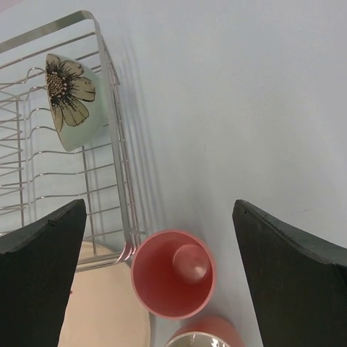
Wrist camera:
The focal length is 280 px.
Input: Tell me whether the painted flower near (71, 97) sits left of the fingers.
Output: yes
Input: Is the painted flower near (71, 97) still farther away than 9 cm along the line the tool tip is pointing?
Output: yes
